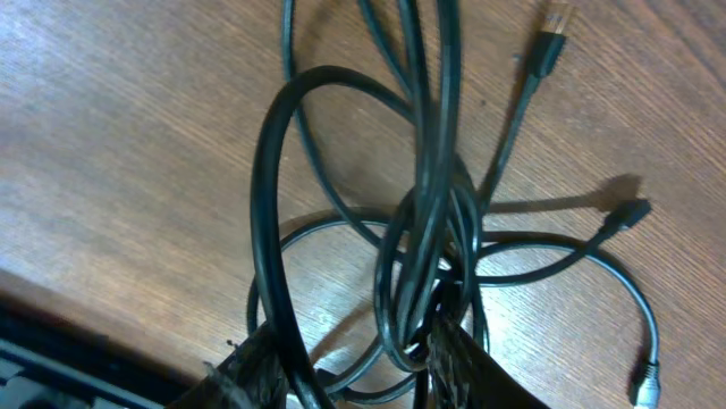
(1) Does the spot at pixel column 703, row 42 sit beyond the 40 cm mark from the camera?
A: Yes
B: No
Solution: B
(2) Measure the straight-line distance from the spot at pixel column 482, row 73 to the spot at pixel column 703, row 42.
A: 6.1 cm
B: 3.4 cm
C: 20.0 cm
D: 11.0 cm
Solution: D
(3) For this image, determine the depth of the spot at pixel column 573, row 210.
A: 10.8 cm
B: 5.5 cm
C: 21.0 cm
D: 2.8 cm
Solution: C
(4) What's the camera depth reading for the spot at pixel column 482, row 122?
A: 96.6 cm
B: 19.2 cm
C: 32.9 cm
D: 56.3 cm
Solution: B
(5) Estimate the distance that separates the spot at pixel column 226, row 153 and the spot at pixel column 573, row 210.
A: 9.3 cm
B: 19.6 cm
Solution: B
